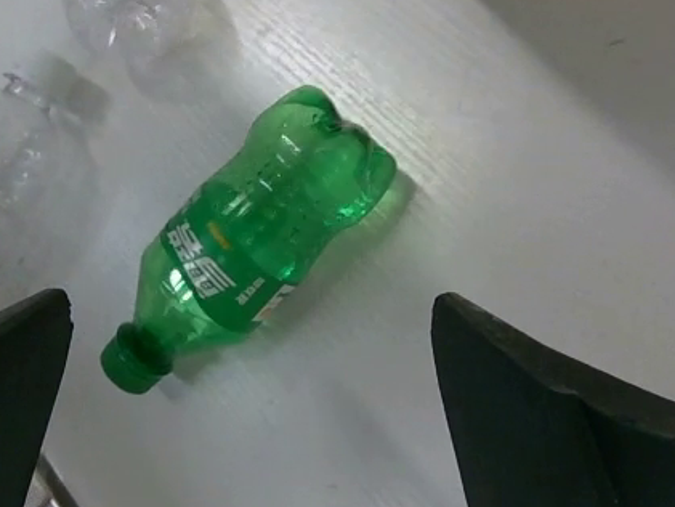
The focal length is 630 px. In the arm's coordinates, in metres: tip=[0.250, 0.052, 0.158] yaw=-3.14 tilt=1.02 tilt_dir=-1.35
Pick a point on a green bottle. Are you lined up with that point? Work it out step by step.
Green bottle: at (310, 172)
Where the gripper would land if lowered vertically: (371, 300)
Error right in the picture ≈ -0.014 m
Error up in the picture ≈ 0.051 m
Picture right, in the arm's axes = (cos(yaw), sin(yaw)) = (cos(-3.14), sin(-3.14)) = (-1.000, -0.002)
Picture up, in the arm's axes = (-sin(yaw), cos(yaw)) = (0.002, -1.000)
Move = error right × picture right + error up × picture up = -0.014 × (-1.000, -0.002) + 0.051 × (0.002, -1.000) = (0.014, -0.051) m
Target = tip + move = (0.250, 0.052) + (0.014, -0.051) = (0.264, 0.001) m
Length of the move = √(0.014² + (-0.051)²) = 0.053 m
Lined up (within 0.02 m)? 0.053 ≥ 0.02, so no
